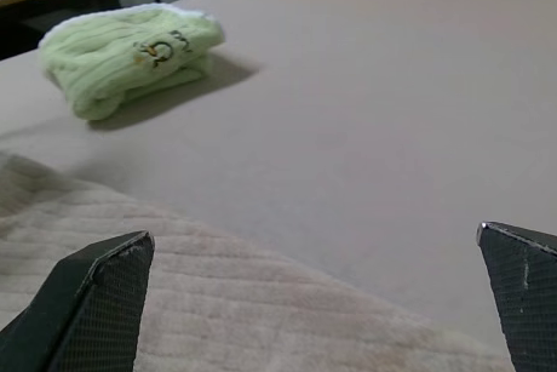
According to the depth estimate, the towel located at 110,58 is 16.4 inches from the camera.
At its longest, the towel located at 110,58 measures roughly 6.2 inches.
